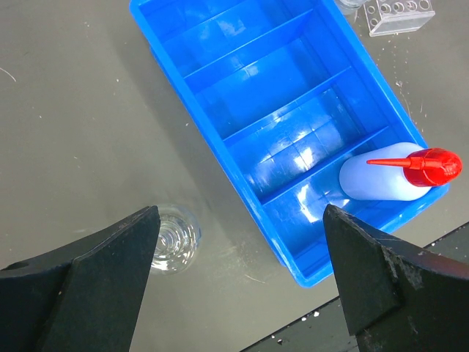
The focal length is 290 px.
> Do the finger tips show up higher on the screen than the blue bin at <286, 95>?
no
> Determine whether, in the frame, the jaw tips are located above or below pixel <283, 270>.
above
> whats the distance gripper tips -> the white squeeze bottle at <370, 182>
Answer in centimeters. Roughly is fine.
21
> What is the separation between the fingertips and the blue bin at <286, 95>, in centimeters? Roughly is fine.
27
